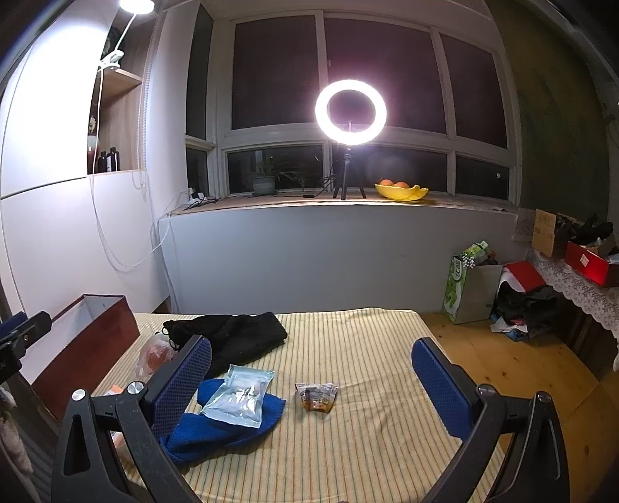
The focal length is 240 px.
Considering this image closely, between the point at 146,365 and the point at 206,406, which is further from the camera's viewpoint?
the point at 146,365

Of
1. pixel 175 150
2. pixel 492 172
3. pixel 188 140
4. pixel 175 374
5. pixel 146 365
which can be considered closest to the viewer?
pixel 175 374

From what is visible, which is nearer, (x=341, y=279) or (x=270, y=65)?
(x=341, y=279)

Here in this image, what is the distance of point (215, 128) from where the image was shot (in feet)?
4.060

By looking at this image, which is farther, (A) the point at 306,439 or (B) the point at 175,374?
(A) the point at 306,439

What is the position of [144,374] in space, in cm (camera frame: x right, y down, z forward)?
(-27.8, 18.3, 29.8)

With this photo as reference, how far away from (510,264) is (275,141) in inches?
55.55

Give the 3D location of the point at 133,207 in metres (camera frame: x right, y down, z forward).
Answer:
(-0.590, -0.196, 0.615)

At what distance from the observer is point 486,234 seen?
0.781 metres

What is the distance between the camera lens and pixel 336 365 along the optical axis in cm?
35.8

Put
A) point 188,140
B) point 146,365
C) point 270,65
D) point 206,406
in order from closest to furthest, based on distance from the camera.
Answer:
point 206,406, point 146,365, point 188,140, point 270,65

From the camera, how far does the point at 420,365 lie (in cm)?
9.4

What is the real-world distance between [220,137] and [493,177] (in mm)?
2050

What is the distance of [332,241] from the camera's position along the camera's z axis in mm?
793

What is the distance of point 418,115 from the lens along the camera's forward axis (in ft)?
4.166

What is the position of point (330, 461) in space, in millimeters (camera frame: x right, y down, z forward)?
(24, 221, 200)

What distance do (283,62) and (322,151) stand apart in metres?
0.714

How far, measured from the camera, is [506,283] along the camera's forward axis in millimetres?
688

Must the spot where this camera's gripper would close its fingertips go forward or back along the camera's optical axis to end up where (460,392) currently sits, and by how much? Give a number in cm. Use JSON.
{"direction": "back", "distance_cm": 6.7}

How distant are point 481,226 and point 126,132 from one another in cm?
144.7

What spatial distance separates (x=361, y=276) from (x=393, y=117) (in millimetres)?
1174

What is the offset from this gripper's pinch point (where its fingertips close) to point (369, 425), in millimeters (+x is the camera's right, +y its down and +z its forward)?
(74, 165, 116)

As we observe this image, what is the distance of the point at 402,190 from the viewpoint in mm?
786

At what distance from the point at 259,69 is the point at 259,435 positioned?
69.54 inches

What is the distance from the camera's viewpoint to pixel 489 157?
132.5cm

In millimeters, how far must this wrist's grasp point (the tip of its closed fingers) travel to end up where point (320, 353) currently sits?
280

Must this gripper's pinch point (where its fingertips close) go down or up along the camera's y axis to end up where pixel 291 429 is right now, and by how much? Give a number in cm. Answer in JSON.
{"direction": "down", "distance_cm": 16.8}
